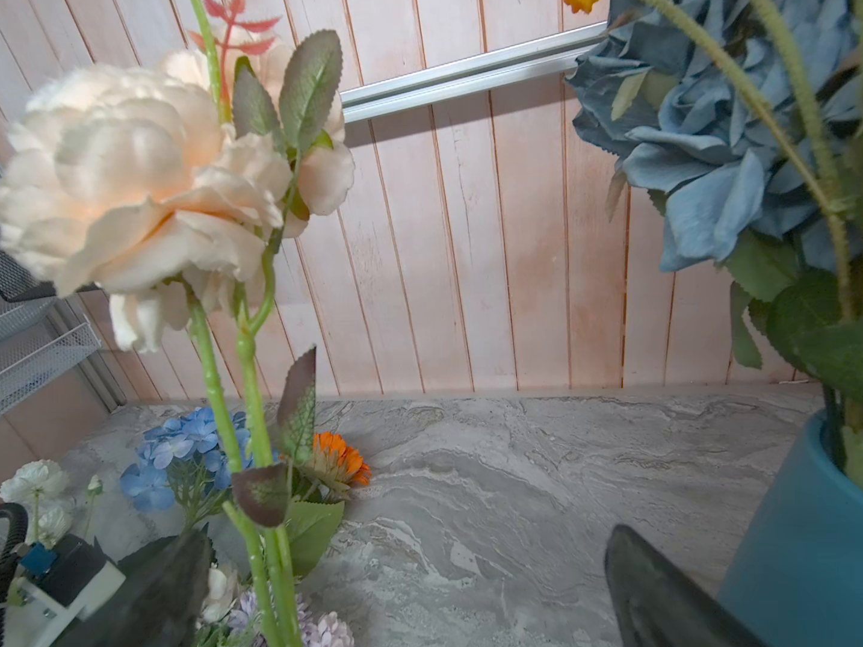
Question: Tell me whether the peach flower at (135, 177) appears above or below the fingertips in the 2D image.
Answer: above

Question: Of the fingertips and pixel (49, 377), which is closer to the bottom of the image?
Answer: the fingertips

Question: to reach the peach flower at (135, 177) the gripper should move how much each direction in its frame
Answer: 6.1cm left; 7.3cm up; 3.8cm forward

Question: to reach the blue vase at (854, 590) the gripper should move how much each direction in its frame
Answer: 17.2cm right; 6.6cm down; 2.9cm forward

